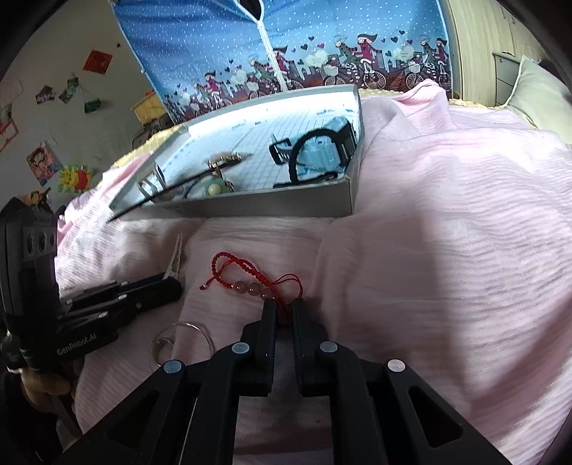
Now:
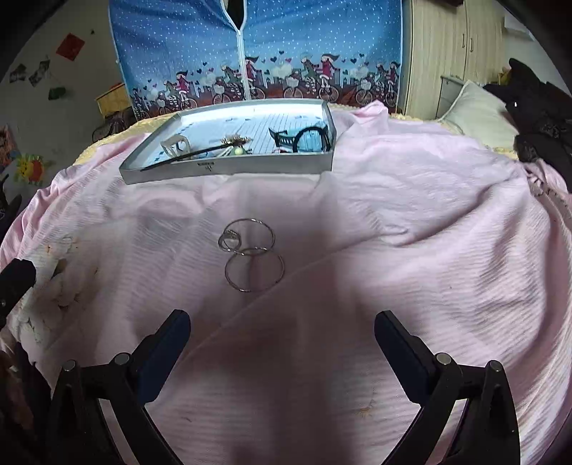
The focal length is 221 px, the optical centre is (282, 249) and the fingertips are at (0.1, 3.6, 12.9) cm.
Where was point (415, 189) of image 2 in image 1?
[501, 248]
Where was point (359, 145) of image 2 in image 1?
[406, 153]
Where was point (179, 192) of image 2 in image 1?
[150, 245]
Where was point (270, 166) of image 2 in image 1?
[252, 208]
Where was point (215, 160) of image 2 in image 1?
[179, 203]
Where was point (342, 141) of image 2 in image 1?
[377, 147]
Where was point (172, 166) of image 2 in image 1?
[146, 208]
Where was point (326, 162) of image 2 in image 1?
[340, 198]
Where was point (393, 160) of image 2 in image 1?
[463, 180]
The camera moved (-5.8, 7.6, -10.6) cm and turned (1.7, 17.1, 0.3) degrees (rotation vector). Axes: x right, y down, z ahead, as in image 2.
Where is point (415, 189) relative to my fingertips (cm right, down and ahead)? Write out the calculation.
Same point in image 1: (501, 248)
Lens distortion: too large to triangulate
Depth by eye ~ 22.7 cm
Right of the camera ~ 16.4 cm
Down from the camera ~ -7.4 cm
Offset = (right, down, depth) - fingertips = (16.4, -7.4, 22.7) - (0.1, 3.6, 12.9) = (16.3, -11.0, 9.8) cm
Between the fingers? no
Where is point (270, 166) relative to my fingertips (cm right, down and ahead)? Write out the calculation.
Same point in image 1: (252, 208)
Lens distortion: small
Corrected for the turn = (252, 208) rotated by (-1.7, -17.1, -0.3) degrees = (180, 212)
Disparity in x = 180 - 270 = -90 px
Pixels from centre = 180 - 282 = -102 px
Depth = (focal length * move right - pixels from centre * move ahead) / disparity = (221 * (-5.8) - (-102) * (-10.6)) / (-90) = (-1281.8 - 1081.2) / (-90) = -2363 / (-90) = 26.3 cm
Right of the camera ~ -1.5 cm
Down from the camera ~ -10.3 cm
Offset = (right, down, depth) - fingertips = (-1.5, -10.3, 26.3) - (0.1, 3.6, 12.9) = (-1.6, -13.9, 13.4) cm
Between the fingers? no
